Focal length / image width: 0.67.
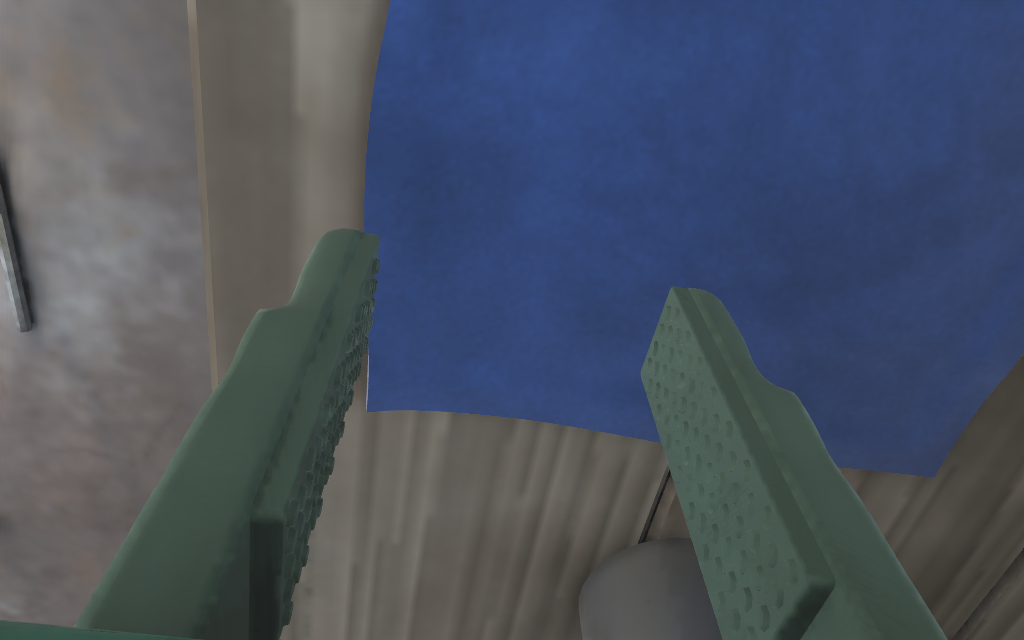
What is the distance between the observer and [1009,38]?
16.7cm

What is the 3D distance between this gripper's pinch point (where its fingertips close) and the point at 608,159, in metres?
0.052

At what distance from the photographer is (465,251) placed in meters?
0.189

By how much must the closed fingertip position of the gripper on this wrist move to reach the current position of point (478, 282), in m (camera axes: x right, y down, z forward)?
(-0.010, -0.004, 0.048)

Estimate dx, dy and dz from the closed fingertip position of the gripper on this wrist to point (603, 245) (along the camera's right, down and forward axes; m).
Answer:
(0.024, -0.014, 0.044)

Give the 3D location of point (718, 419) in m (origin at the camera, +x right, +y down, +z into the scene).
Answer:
(0.031, 0.015, 0.106)

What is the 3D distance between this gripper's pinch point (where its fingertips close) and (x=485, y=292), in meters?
0.050

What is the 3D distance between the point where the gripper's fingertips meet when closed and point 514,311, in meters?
0.054

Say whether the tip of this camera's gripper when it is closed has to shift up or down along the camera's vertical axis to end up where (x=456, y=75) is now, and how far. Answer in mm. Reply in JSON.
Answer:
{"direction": "up", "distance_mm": 51}

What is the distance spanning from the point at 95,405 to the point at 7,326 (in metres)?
0.195

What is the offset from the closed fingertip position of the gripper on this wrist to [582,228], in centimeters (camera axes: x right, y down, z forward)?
(1.8, -1.8, 4.1)

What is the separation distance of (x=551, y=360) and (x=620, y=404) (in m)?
0.028

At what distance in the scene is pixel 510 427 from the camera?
0.227 meters

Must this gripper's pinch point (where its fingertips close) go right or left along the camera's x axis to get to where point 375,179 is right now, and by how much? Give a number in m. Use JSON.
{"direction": "left", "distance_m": 0.035}

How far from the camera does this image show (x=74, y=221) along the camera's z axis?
107.6 centimetres

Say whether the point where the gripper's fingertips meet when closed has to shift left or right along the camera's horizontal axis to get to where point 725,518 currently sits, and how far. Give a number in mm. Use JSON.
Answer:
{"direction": "right", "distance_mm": 29}

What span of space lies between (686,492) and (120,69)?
3.589 ft

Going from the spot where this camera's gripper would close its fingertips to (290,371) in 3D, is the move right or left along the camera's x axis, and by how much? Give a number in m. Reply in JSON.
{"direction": "left", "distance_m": 0.029}

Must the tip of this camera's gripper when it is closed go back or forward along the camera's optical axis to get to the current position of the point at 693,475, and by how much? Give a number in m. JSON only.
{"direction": "back", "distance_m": 0.034}

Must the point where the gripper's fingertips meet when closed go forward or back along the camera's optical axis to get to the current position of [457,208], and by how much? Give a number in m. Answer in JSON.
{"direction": "forward", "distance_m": 0.036}
